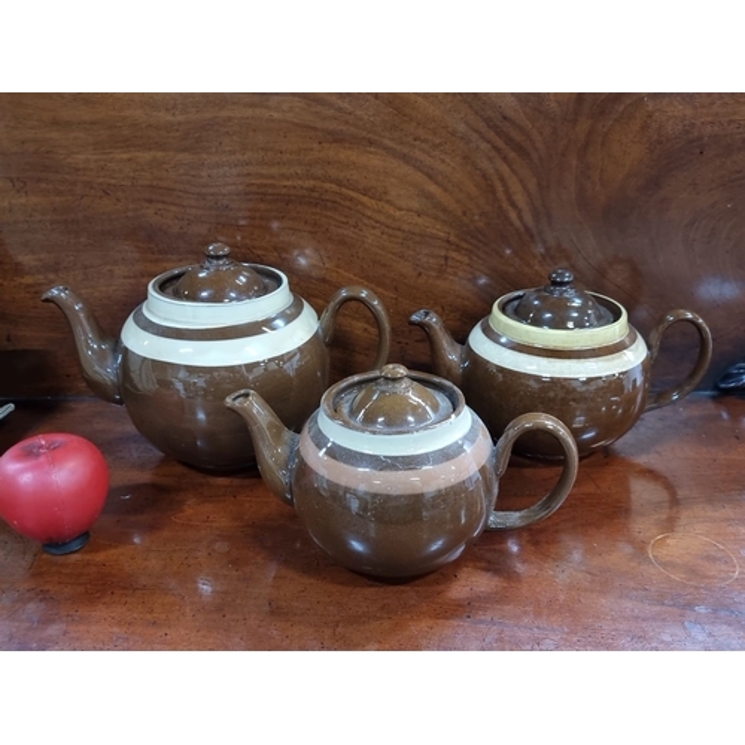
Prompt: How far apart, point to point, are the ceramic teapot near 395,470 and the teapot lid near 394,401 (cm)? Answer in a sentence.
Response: The segment joining the ceramic teapot near 395,470 and the teapot lid near 394,401 has a length of 4.9 centimetres.

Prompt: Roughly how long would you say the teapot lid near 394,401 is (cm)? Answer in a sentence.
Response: The estimated length of the teapot lid near 394,401 is 8.2 centimetres.

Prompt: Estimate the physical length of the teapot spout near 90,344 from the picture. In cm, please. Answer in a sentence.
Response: The true length of the teapot spout near 90,344, not its pixel size, is 10.0 centimetres.

